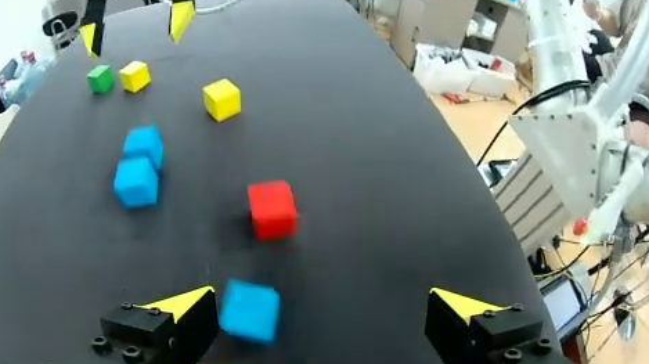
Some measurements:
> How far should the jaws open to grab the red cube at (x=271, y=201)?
3 cm.
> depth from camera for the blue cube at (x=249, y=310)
16 cm.
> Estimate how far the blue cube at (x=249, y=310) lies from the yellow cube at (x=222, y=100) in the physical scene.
21 cm.
